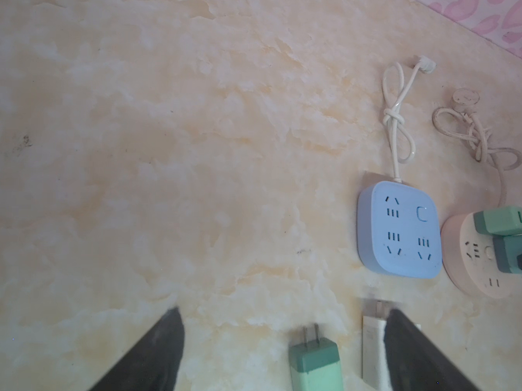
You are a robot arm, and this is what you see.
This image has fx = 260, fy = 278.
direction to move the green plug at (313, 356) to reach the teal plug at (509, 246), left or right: right
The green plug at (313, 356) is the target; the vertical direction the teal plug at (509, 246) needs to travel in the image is down.
